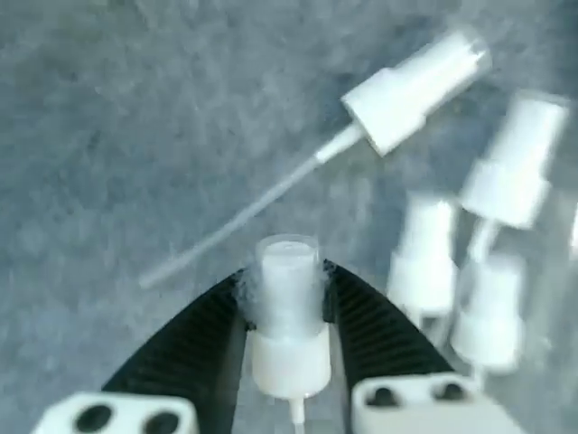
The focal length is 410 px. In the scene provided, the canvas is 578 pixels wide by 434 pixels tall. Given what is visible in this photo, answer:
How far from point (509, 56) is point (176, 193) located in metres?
0.117

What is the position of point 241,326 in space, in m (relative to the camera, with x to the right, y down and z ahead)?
(-0.013, 0.031, 0.113)

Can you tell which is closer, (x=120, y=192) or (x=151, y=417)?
(x=151, y=417)

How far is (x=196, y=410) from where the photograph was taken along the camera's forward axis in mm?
76

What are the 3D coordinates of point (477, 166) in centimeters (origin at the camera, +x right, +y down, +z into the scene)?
(5.8, -1.5, 12.6)

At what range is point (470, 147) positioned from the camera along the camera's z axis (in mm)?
135

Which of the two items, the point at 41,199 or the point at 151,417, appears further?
the point at 41,199

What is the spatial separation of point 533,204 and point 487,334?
0.159ft

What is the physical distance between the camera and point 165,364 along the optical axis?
8.9 cm

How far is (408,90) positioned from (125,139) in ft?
0.306

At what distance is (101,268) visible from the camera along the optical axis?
162 millimetres

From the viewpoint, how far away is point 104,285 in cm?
16.6

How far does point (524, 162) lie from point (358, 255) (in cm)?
6.2

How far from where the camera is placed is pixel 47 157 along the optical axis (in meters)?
0.145

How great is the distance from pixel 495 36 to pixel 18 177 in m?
0.166

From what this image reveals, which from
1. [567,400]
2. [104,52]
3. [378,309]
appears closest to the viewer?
[378,309]

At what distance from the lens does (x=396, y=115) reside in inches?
4.53

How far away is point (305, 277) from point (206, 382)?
0.044 meters

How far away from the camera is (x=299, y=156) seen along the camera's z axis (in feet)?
0.458

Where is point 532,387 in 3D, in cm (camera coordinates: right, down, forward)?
(10.3, 7.3, 17.3)

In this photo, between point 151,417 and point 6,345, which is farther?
point 6,345

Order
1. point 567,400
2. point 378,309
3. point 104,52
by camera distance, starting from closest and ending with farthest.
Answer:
point 378,309, point 104,52, point 567,400

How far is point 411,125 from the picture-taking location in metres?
0.117
